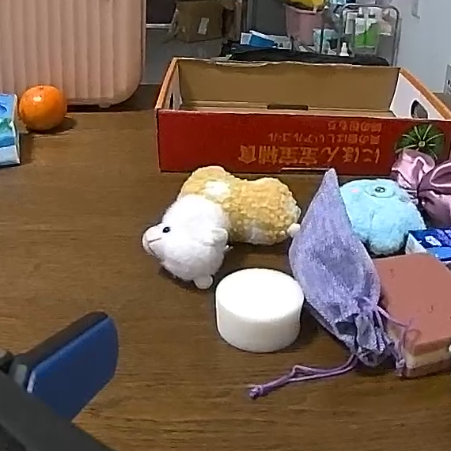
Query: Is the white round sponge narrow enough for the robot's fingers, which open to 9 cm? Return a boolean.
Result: True
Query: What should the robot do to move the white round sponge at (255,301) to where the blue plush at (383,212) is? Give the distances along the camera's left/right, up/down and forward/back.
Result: 10.2 cm to the right, 5.2 cm up, 13.0 cm forward
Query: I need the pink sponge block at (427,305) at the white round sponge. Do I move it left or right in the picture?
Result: Left
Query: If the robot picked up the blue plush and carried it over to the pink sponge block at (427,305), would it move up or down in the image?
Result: Down
